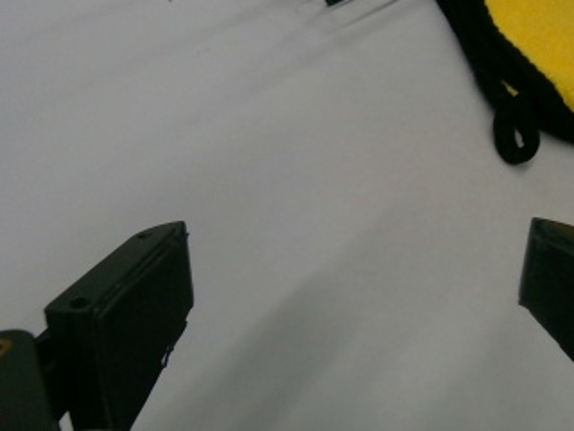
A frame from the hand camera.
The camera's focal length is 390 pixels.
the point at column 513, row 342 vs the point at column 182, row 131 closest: The point at column 513, row 342.
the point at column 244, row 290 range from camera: 15.0 centimetres.
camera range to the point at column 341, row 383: 13.1 centimetres.
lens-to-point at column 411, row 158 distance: 18.9 centimetres.
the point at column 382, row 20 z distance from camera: 26.0 centimetres.
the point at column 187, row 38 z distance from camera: 24.2 centimetres.
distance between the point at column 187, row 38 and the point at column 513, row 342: 23.7 centimetres.
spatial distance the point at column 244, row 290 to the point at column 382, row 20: 21.2 centimetres.
